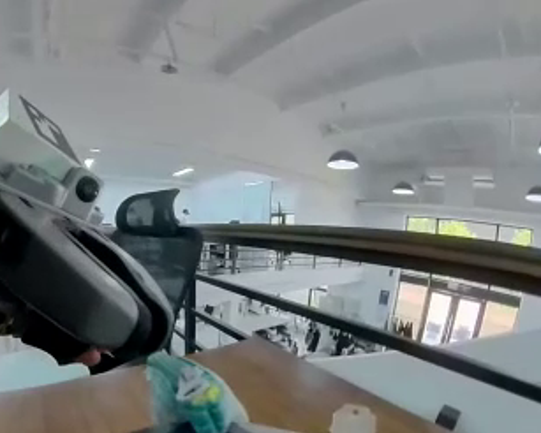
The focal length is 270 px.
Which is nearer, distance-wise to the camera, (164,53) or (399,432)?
(399,432)

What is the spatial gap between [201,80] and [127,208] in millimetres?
4144

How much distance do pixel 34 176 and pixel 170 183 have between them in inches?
217.88

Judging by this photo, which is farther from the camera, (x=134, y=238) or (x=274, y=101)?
(x=274, y=101)

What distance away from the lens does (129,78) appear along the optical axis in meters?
3.660

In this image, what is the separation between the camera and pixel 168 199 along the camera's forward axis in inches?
36.35

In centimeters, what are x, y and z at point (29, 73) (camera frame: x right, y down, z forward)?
(-310.6, -226.3, 268.4)

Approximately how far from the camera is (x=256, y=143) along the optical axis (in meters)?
5.409

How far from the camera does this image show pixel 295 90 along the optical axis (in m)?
5.162

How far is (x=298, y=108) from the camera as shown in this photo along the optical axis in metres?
5.535

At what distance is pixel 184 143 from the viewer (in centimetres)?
450.6

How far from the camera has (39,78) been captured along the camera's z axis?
2809 mm

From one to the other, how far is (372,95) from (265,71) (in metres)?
1.903

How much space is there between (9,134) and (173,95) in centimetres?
475.5

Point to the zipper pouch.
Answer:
(189, 395)

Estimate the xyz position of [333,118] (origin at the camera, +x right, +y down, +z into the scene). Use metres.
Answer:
(1.357, -2.076, 5.804)

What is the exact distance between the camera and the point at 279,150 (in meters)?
5.781
